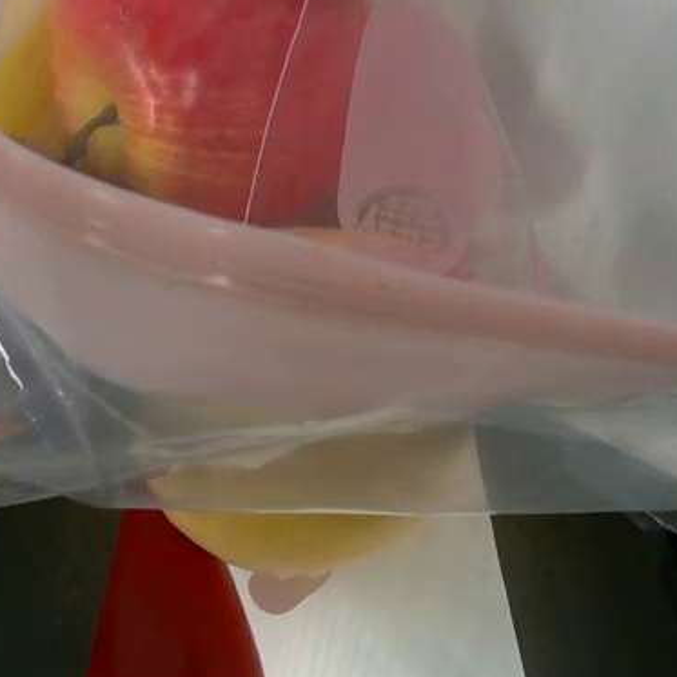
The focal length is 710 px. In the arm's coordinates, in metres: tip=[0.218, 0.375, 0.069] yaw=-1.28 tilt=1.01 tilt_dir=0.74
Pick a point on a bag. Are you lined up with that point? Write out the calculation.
Bag: at (523, 222)
Going straight down, the gripper lands at: (425, 370)
Error right in the picture: about 0.029 m
Error up in the picture: about 0.038 m
Picture right, in the arm's axes = (cos(yaw), sin(yaw)) = (cos(-1.28), sin(-1.28)) = (0.287, -0.958)
Picture up, in the arm's axes = (-sin(yaw), cos(yaw)) = (0.958, 0.287)
Move = error right * picture right + error up * picture up = 0.029 * (0.287, -0.958) + 0.038 * (0.958, 0.287) = (0.045, -0.017) m
New position = tip + move = (0.218, 0.375) + (0.045, -0.017) = (0.263, 0.358) m
Length of the move = sqrt(0.045^2 + (-0.017)^2) = 0.048 m
Lined up (within 0.02 m)? 0.048 >= 0.02, so no
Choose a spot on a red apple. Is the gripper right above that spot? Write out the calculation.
Red apple: at (175, 19)
Going straight down, the gripper lands at: (425, 370)
Error right in the picture: about -0.008 m
Error up in the picture: about 0.069 m
Picture right, in the arm's axes = (cos(yaw), sin(yaw)) = (cos(-1.28), sin(-1.28)) = (0.287, -0.958)
Picture up, in the arm's axes = (-sin(yaw), cos(yaw)) = (0.958, 0.287)
Move = error right * picture right + error up * picture up = -0.008 * (0.287, -0.958) + 0.069 * (0.958, 0.287) = (0.064, 0.027) m
New position = tip + move = (0.218, 0.375) + (0.064, 0.027) = (0.282, 0.402) m
Length of the move = sqrt(0.064^2 + 0.027^2) = 0.069 m
Lined up (within 0.02 m)? 0.069 >= 0.02, so no
